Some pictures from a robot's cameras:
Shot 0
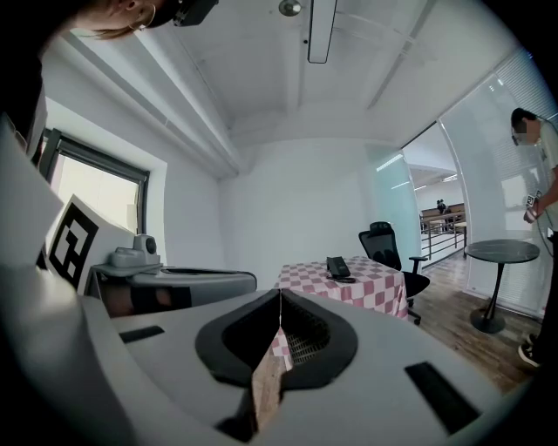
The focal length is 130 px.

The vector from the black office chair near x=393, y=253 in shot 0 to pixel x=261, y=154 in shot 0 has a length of 2.27 meters.
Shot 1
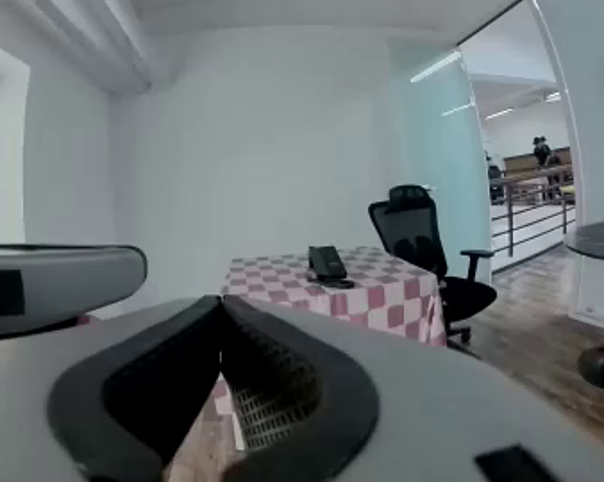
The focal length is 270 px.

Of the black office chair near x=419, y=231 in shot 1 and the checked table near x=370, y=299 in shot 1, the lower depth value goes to the checked table.
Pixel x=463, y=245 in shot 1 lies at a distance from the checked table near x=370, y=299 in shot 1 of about 1.90 meters.
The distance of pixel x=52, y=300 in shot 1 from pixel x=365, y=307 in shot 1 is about 1.02 meters.
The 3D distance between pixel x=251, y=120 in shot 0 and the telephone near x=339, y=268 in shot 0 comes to 2.68 meters.
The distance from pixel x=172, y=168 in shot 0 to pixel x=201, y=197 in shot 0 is 0.53 meters.
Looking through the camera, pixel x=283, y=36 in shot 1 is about 1.79 meters away.
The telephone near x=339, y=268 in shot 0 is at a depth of 0.79 meters.
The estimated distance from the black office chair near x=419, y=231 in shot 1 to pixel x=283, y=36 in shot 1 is 1.81 meters.
